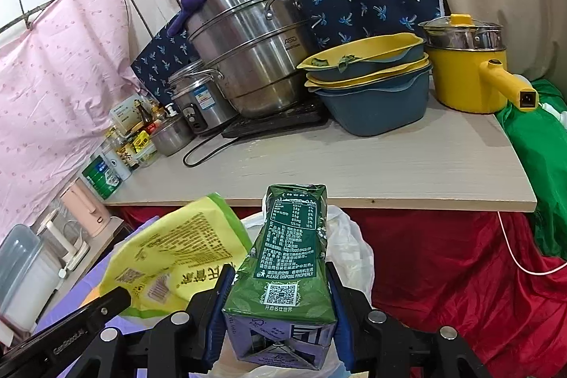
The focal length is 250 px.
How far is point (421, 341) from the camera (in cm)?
6.5
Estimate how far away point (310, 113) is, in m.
0.456
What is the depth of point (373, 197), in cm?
28.0
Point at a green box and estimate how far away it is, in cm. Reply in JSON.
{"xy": [278, 308], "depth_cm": 8.5}
